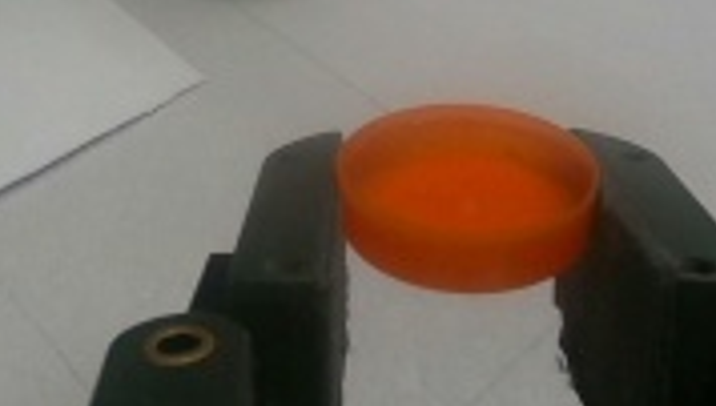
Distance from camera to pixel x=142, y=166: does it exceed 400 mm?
no
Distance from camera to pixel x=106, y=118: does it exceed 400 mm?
no
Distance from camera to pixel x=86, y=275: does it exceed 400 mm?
no
